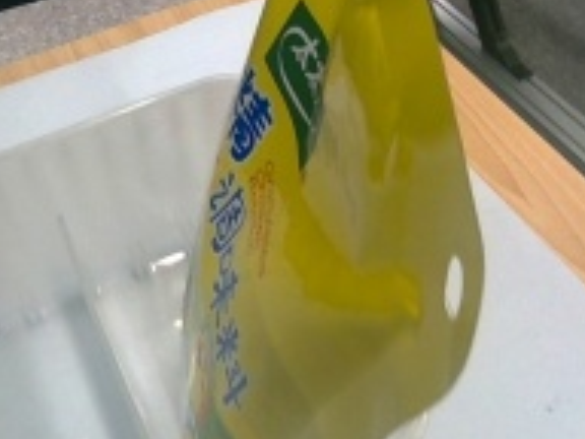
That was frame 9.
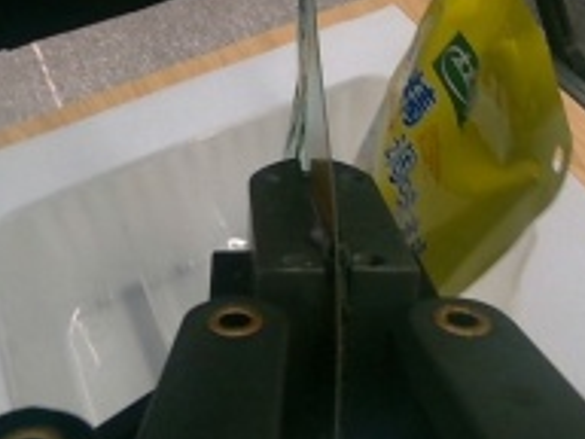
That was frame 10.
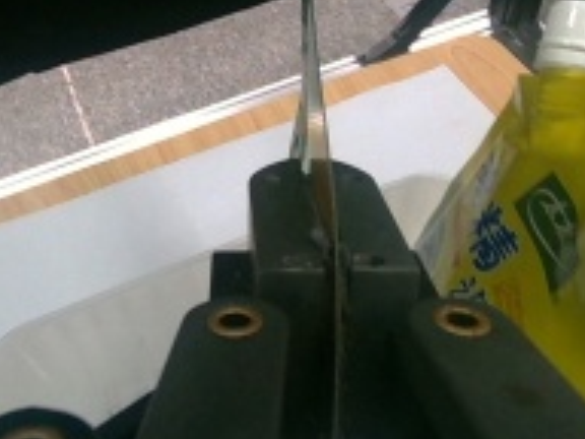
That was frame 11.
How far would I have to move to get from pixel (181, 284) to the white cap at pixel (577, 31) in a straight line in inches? 7.5
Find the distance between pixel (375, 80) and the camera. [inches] 19.6
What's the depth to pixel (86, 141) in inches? 52.5
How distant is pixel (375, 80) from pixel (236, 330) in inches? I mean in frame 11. 17.6
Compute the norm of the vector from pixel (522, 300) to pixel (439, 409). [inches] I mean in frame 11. 6.3
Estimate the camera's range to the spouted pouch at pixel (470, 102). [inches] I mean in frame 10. 9.5
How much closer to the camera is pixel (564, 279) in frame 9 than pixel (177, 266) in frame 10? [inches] 3.3
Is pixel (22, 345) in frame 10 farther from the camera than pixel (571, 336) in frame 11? Yes
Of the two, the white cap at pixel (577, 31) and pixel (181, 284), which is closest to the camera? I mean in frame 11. white cap at pixel (577, 31)
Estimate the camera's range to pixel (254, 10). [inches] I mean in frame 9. 16.4
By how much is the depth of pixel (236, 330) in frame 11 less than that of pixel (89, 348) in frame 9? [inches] 8.4
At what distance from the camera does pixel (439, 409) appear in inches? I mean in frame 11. 2.5
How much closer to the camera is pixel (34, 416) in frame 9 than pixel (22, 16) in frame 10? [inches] 37.6
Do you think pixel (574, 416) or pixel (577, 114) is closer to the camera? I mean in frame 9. pixel (574, 416)
